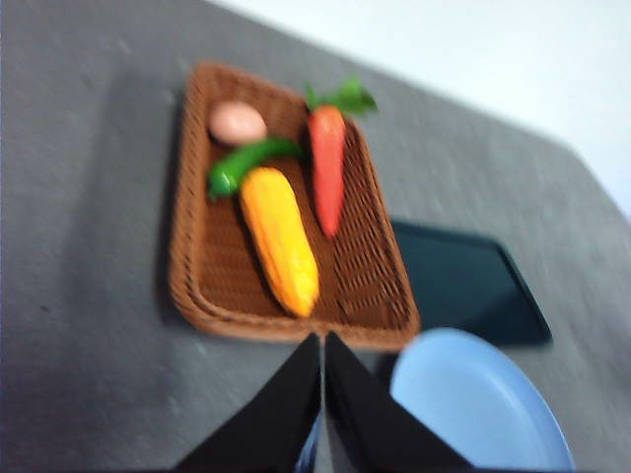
[request] What distance is the plate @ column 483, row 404 from the robot's fingertips?
[reply] About 363 mm
[request] tcp to the corn along the approach axis, how far
[reply] About 224 mm
[request] Is the separation between the red-orange carrot and the tool tip below 800 mm? (Y/N)
[reply] Y
